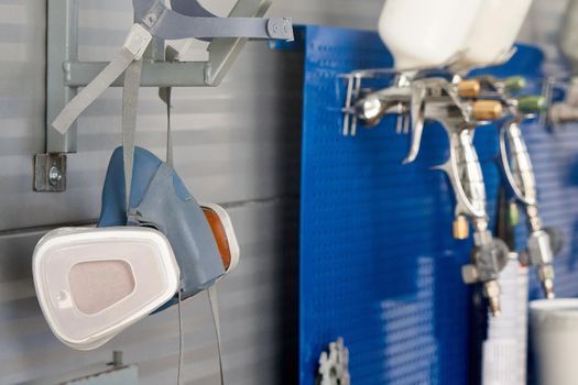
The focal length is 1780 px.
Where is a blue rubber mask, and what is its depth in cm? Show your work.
Pixel: (163, 217)
Endpoints: (112, 154), (216, 279)
Size in pixels = √((216 - 112)² + (279 - 154)²) = 163 px
Actual size ≈ 12.7 cm
Distance from the camera = focal length × actual size / size in pixels = 1780 × 12.7 / 163 = 138.7 cm
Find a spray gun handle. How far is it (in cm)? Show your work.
Pixel: (516, 164)
Endpoints: (506, 123), (527, 205)
Size in pixels = √((527 - 506)² + (205 - 123)²) = 85 px
Actual size ≈ 8.8 cm
Distance from the camera = focal length × actual size / size in pixels = 1780 × 8.8 / 85 = 184.3 cm
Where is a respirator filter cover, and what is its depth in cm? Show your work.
Pixel: (101, 281)
Endpoints: (39, 298), (175, 259)
Size in pixels = √((175 - 39)² + (298 - 259)²) = 141 px
Actual size ≈ 10.8 cm
Distance from the camera = focal length × actual size / size in pixels = 1780 × 10.8 / 141 = 136.3 cm
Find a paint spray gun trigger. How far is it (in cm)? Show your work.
Pixel: (416, 121)
Endpoints: (411, 162), (420, 83)
Size in pixels = √((420 - 411)² + (162 - 83)²) = 80 px
Actual size ≈ 7.6 cm
Distance from the camera = focal length × actual size / size in pixels = 1780 × 7.6 / 80 = 169.1 cm
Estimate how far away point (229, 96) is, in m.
1.636
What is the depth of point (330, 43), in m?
1.712
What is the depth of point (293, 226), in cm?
173.7
